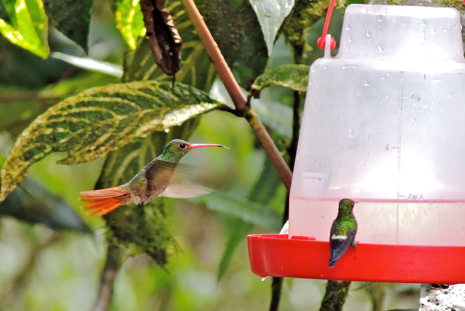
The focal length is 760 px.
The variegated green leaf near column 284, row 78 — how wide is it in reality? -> Probably around 1.7 centimeters.
